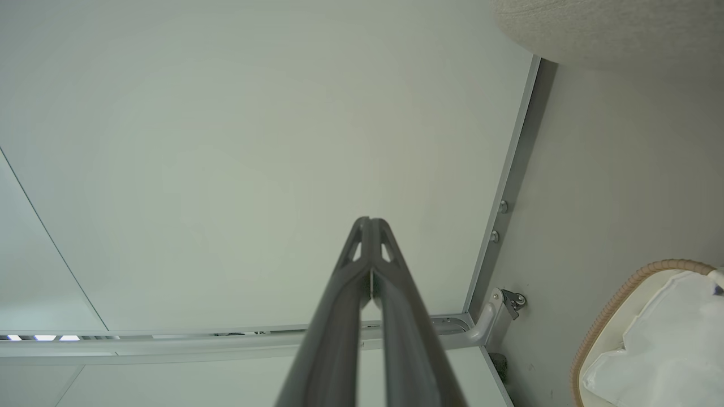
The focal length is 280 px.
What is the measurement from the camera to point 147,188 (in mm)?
616

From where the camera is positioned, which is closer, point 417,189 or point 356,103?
point 356,103

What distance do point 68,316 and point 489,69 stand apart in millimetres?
1292

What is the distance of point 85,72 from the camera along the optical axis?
1.631 feet

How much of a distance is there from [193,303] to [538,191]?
97.6cm

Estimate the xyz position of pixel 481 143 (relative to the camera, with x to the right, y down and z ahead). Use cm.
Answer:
(28.3, -14.0, 65.1)

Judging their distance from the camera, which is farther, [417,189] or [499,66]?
[417,189]

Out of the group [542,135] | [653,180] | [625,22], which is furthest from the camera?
[542,135]

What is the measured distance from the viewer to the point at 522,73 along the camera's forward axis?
1.912 feet

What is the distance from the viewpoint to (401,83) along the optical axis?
1.888 ft

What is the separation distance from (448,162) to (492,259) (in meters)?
0.41

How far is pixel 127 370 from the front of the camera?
28.32 inches

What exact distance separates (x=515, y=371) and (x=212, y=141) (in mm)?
983

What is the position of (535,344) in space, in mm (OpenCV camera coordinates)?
(438, 356, 684)

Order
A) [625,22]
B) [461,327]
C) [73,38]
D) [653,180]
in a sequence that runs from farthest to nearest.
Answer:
[461,327], [73,38], [653,180], [625,22]

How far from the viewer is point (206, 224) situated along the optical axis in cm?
67.5

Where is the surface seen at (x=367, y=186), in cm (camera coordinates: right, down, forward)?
(1.6, -4.0, 67.8)

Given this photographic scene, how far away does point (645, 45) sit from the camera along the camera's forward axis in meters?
0.17

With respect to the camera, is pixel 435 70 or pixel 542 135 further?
pixel 542 135

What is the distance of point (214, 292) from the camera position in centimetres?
77.5

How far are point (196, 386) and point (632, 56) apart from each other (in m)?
0.99

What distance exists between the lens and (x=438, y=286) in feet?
2.83

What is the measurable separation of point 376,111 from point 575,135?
16.29 inches
